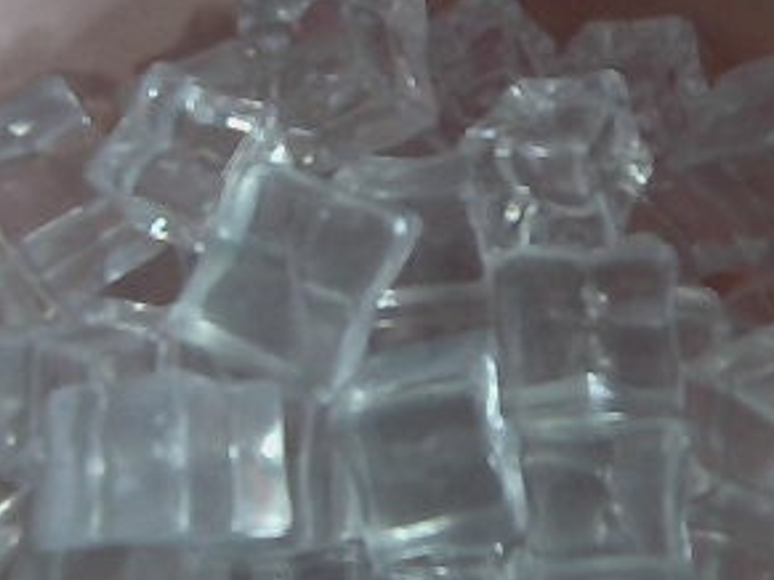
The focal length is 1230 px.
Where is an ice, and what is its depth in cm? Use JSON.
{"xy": [304, 254], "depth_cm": 15.5}
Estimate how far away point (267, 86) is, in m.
0.174
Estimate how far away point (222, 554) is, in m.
0.165
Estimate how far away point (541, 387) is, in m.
0.162
